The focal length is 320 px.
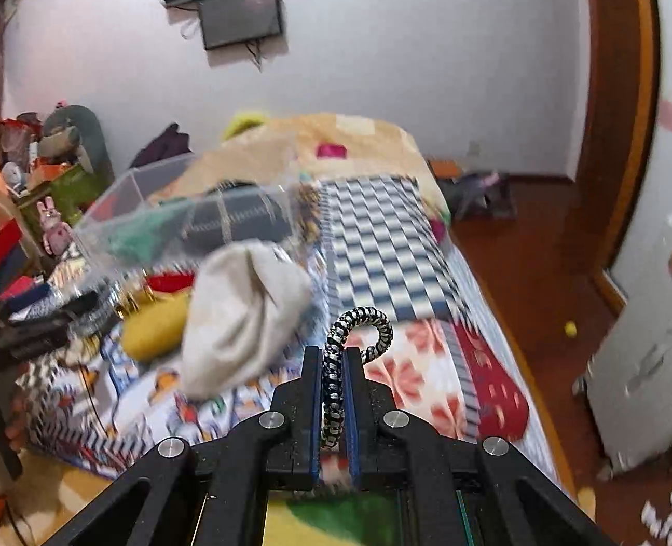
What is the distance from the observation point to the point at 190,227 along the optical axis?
0.267 meters

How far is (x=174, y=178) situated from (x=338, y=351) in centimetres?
38.7

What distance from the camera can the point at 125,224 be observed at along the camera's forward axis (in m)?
0.256

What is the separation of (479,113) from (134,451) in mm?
2002

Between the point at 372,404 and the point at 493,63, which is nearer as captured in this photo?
the point at 372,404

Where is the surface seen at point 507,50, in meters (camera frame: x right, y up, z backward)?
(0.986, 1.271, -1.299)

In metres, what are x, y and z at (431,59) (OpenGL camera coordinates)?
(0.511, 1.128, -1.368)

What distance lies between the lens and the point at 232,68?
1341 mm

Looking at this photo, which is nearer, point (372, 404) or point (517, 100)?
point (372, 404)

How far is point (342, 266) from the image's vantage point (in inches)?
10.78

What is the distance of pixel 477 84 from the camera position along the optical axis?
145.2cm

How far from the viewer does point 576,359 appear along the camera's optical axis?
2.662 feet

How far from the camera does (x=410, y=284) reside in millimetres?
250

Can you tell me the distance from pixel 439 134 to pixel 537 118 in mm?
712

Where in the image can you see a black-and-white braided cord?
(337, 377)

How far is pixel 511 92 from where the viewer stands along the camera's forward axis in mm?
1466

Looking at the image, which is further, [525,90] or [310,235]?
[525,90]

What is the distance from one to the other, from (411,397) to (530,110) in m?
2.089
